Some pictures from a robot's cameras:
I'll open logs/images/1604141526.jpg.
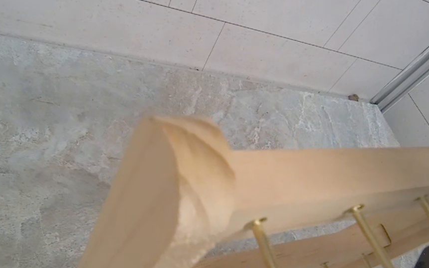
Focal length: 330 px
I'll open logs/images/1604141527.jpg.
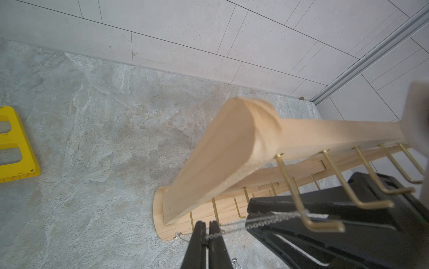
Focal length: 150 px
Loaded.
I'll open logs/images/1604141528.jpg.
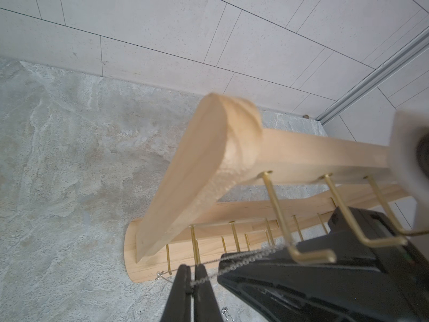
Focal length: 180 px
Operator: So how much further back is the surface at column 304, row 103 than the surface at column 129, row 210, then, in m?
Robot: 0.40 meters
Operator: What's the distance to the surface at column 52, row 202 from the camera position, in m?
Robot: 0.24 meters
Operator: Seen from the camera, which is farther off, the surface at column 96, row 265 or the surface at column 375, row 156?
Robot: the surface at column 96, row 265
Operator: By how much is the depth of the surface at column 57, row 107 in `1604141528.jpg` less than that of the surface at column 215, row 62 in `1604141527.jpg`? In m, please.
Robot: 0.16 meters
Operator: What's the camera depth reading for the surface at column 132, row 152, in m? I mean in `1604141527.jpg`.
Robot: 0.30 meters
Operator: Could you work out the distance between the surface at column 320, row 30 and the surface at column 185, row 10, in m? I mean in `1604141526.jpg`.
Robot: 0.24 meters
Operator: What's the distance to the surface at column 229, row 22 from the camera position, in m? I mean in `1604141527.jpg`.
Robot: 0.38 meters
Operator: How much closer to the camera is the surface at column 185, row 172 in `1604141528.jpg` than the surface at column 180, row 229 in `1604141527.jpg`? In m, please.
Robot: 0.19 meters
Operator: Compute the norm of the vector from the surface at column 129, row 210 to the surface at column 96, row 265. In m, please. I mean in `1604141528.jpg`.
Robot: 0.08 meters
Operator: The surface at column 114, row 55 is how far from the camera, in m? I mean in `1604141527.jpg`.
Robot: 0.39 meters
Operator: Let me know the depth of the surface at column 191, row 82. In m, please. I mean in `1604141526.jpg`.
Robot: 0.52 meters
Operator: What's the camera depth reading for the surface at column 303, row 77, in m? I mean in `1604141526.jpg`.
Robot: 0.67 meters
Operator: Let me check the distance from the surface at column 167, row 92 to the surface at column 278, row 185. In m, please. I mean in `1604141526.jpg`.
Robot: 0.42 meters
